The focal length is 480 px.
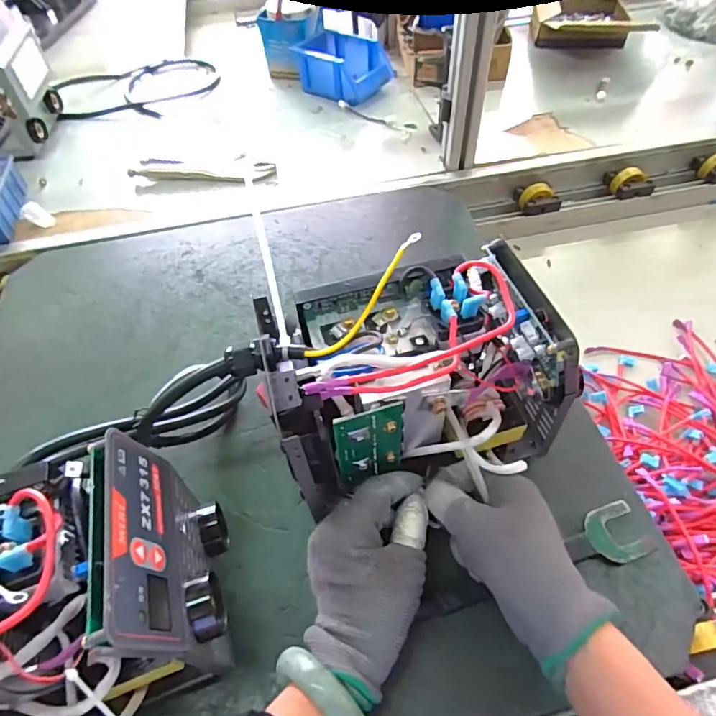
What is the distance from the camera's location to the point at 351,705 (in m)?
0.274

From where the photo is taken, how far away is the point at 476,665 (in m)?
0.337

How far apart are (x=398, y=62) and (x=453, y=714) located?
3.340ft

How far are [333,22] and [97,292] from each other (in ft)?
2.319

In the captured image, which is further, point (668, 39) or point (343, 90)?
point (668, 39)

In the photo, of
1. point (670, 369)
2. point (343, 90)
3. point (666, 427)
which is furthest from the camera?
point (343, 90)

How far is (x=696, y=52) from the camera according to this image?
3.076 feet

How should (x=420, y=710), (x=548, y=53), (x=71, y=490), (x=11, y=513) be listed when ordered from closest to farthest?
(x=11, y=513)
(x=71, y=490)
(x=420, y=710)
(x=548, y=53)

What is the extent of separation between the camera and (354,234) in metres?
0.617

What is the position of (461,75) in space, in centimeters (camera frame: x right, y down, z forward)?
(12.9, -35.2, 60.3)

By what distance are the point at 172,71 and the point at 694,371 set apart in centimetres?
101.0

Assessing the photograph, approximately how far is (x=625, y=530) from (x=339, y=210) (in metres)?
0.495

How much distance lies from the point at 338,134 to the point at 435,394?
2.051ft

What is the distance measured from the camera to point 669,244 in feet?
2.438

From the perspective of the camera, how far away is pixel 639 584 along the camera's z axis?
35.9 centimetres

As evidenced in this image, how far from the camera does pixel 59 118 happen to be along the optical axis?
2.713ft

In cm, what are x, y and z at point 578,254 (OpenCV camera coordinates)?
(32.9, -15.4, 72.2)

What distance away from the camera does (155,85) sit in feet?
2.985

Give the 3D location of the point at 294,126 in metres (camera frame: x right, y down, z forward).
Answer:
(-0.104, -0.381, 0.795)

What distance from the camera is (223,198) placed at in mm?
702

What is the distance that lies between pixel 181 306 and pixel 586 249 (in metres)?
0.579

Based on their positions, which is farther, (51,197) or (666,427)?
(51,197)

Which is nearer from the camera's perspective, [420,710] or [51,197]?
[420,710]
